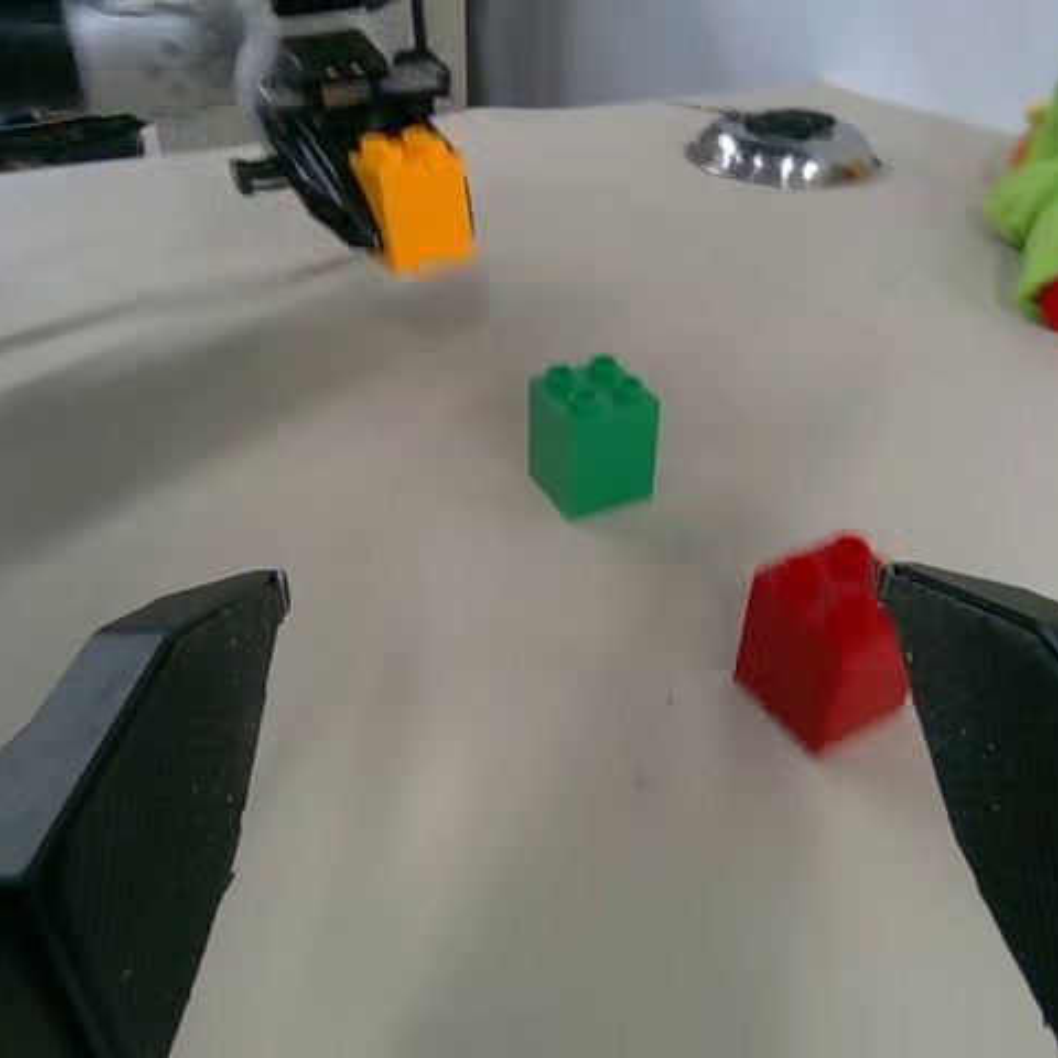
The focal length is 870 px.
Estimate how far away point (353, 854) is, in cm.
18.7
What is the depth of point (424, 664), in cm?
23.2
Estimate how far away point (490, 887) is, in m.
0.180
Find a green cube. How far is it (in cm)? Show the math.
Position in the image: (596, 417)
Endpoints: (595, 358), (595, 512)
Span in the image = 512 - 358 = 154 px
Physical span ≈ 5.0 cm
Distance = focal length × physical span / span in the image = 870 × 5.0 / 154 = 28.2 cm
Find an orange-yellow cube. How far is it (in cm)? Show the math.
Position in the image: (411, 175)
Endpoints: (401, 136), (435, 271)
Span in the image = √((435 - 401)² + (271 - 136)²) = 139 px
Physical span ≈ 5.3 cm
Distance = focal length × physical span / span in the image = 870 × 5.3 / 139 = 33.2 cm
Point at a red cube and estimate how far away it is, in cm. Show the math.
Position in the image: (821, 660)
Endpoints: (783, 560), (852, 732)
Span in the image = √((852 - 783)² + (732 - 560)²) = 185 px
Physical span ≈ 4.5 cm
Distance = focal length × physical span / span in the image = 870 × 4.5 / 185 = 21.2 cm
